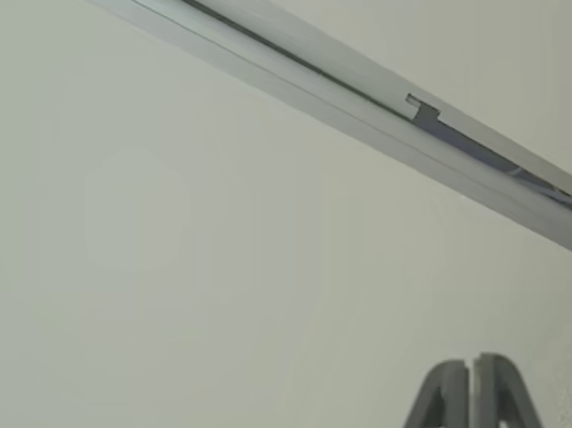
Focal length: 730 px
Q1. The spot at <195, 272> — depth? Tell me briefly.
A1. It's roughly 0.826 m from the lens.

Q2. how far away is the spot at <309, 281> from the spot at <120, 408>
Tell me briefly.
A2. Around 0.277 m.

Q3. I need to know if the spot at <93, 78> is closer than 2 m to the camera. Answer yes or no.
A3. Yes.

